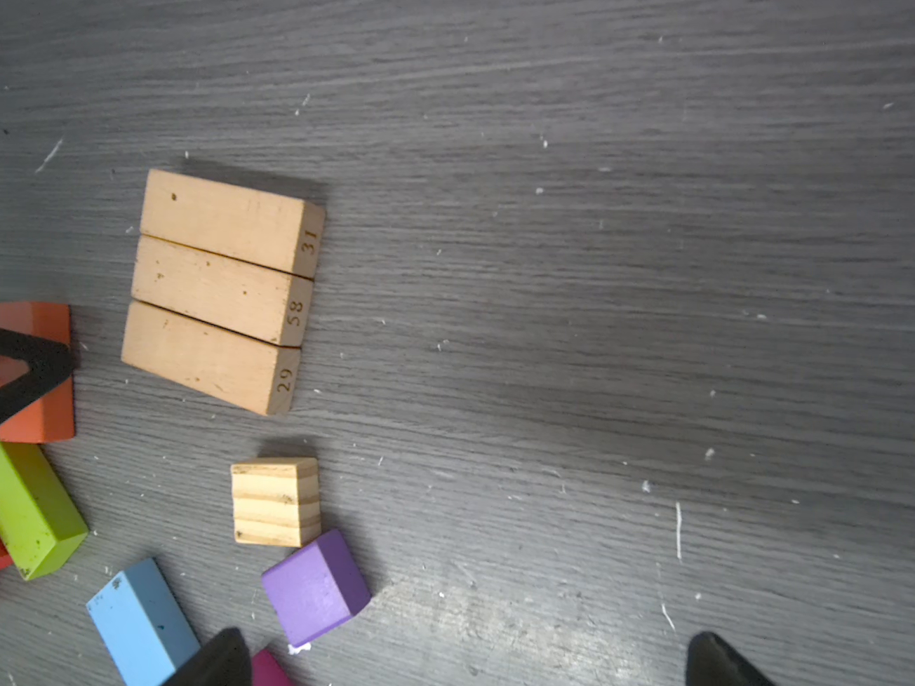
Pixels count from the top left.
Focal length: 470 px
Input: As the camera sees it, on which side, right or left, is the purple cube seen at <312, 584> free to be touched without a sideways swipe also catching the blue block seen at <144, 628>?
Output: right
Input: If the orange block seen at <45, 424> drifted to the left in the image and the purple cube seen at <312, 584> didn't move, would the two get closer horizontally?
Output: no
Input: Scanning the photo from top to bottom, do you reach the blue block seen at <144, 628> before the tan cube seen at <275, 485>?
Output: no
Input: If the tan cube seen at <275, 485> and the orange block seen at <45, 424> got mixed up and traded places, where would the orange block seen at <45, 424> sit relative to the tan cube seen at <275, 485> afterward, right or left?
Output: right
